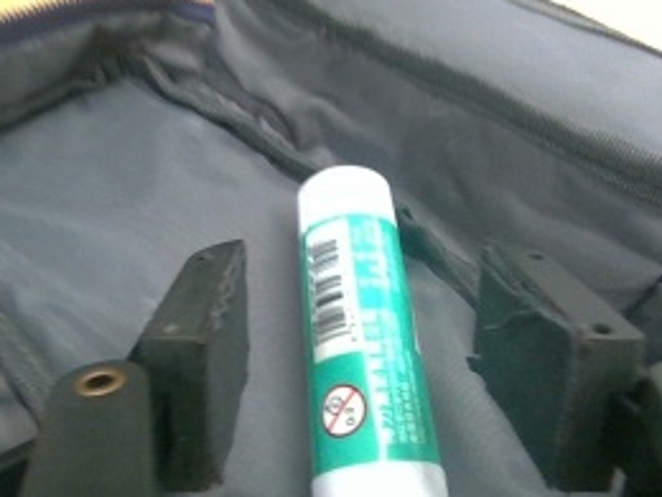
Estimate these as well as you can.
- What's the as-the-crow-flies distance from the surface at column 597, row 202 to the glue stick near column 367, row 368, in mm?
- 68 millimetres
- What's the as-the-crow-flies distance from the surface at column 660, row 39 to the surface at column 120, row 197, in mm?
- 213 millimetres
- What's the as-the-crow-flies distance from the surface at column 546, row 322 to the surface at column 449, row 284, in mm?
- 72 millimetres
